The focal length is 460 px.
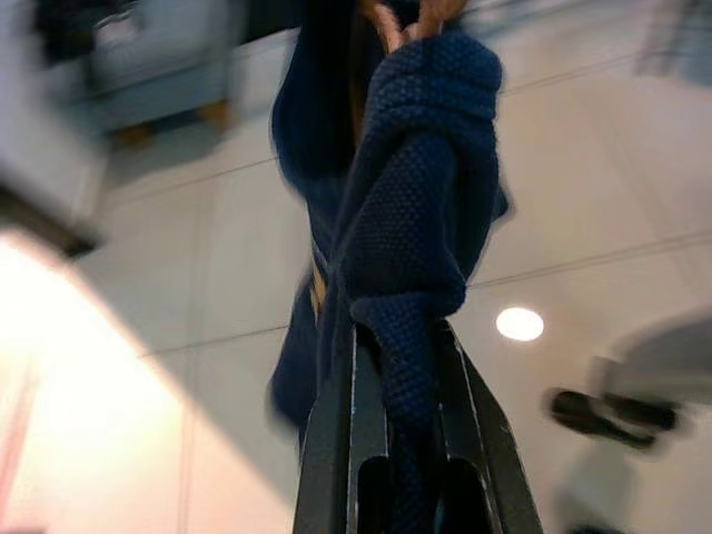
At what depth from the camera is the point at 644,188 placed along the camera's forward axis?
38.86 inches

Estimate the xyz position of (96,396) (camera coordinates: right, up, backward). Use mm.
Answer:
(-609, -302, -1035)

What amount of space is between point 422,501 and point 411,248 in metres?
0.040

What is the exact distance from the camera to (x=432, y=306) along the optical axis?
8.0 cm

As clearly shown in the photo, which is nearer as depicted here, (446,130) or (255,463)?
(446,130)

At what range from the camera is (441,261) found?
0.260 ft

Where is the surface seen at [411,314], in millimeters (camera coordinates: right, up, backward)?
(9, -8, -78)

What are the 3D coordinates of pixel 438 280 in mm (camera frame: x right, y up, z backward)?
(14, -3, -80)

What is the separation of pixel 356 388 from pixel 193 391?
102.8cm

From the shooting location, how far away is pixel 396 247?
78 millimetres

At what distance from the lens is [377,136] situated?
79mm

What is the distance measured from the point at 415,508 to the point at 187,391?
1.039 m

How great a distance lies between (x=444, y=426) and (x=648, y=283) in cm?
100.5

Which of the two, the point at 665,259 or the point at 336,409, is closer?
the point at 336,409

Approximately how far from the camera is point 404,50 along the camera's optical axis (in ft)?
0.256

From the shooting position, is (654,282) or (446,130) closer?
(446,130)

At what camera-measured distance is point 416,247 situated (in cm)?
7.7

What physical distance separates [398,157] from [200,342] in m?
1.061

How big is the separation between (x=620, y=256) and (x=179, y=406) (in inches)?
39.16

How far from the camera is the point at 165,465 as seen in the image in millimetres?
935

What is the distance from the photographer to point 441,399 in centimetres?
7.3
